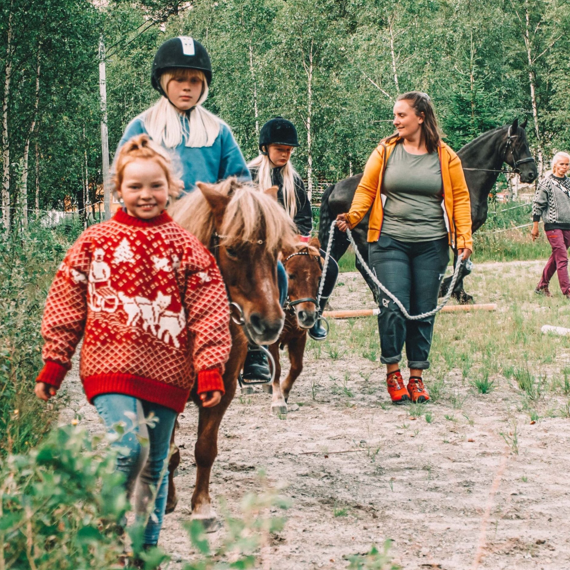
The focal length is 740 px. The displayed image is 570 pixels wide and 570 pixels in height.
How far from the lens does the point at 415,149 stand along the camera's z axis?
6201mm

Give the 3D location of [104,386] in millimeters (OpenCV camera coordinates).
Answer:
(-647, 365, 2669)

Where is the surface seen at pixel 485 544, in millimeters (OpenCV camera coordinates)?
(921, 1190, 3408)

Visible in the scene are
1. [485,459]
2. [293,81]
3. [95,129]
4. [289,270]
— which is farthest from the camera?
[95,129]

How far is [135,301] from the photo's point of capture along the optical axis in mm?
2678

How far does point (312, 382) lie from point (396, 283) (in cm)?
148

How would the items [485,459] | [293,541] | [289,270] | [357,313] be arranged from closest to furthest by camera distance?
[293,541] → [485,459] → [289,270] → [357,313]

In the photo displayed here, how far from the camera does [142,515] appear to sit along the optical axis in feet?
8.62

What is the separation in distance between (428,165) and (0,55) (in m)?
17.5

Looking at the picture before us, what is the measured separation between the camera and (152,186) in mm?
2777

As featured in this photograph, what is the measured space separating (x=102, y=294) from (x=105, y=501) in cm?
115

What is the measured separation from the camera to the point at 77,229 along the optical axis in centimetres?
1744

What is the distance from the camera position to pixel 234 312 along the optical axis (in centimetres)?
337

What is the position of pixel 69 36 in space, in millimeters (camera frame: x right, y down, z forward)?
(-6575, -7588, 22631)

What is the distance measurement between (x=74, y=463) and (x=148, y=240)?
1.17 meters

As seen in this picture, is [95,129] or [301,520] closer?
[301,520]

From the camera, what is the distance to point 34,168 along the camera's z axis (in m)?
25.5

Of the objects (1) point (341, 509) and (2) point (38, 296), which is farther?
(2) point (38, 296)

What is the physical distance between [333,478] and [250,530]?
122 cm

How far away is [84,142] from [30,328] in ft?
83.9

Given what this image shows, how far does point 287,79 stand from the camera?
31.8 metres

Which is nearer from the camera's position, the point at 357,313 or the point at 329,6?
the point at 357,313

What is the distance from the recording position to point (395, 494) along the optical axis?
4.14 m
